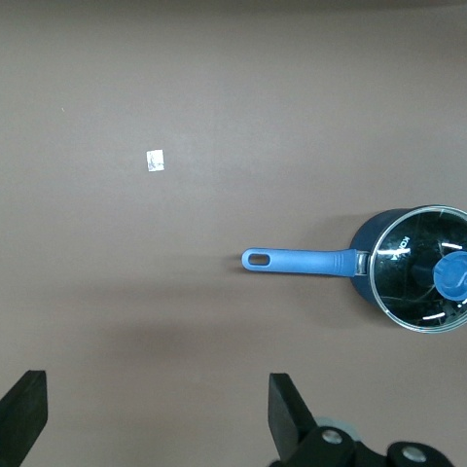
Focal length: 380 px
Query: How far away along the pointing direction is the handle near (263, 260) from the gripper fingertips? Use cm. A rough figure will do. Reply in plain English.
Result: Looks like 35 centimetres.
Query: what in-plane offset gets the end effector aligned with the handle near (263, 260) in the wrist cam view
Use cm. A rough figure will do. Reply in plain English.
Result: Move 12 centimetres to the right and 0 centimetres up to align with the handle near (263, 260).
